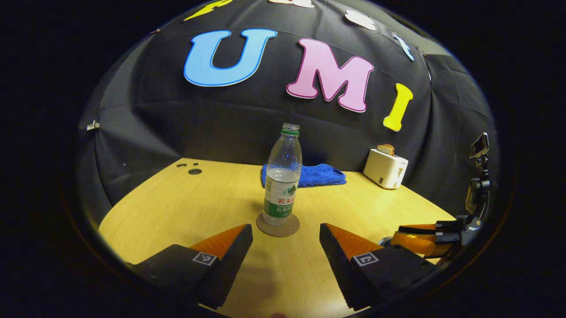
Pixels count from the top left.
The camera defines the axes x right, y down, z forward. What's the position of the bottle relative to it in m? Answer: (0.004, -0.008, 0.213)
